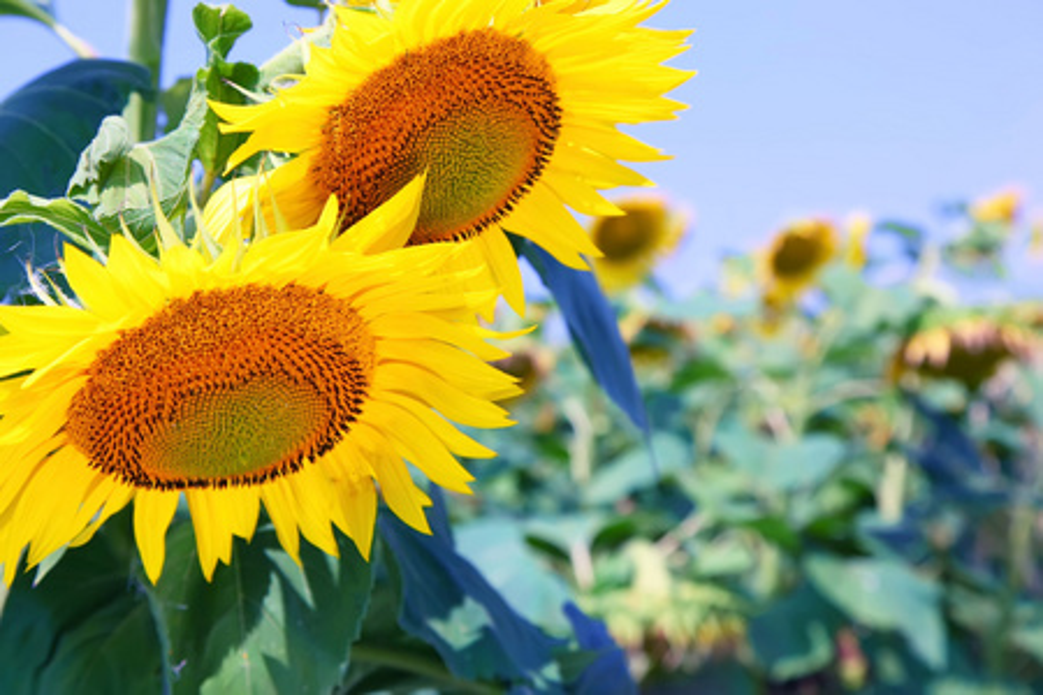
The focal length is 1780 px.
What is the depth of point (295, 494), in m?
0.79
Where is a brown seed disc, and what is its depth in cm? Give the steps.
Location: (225, 388)
Opposite edges: (68, 434), (372, 346)
Size in pixels = √((372 - 68)² + (434 - 346)²) = 316 px
Physical size ≈ 13.4 cm
Distance from the camera = focal length · physical size / size in pixels = 1780 · 13.4 / 316 = 75.5 cm
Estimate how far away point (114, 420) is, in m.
0.75
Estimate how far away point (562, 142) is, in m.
0.81
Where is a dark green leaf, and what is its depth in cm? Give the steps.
Location: (592, 330)
Opposite edges: (524, 239), (650, 434)
Size in pixels = √((650 - 524)² + (434 - 239)²) = 232 px
Physical size ≈ 11.9 cm
Distance from the camera = focal length · physical size / size in pixels = 1780 · 11.9 / 232 = 91.3 cm
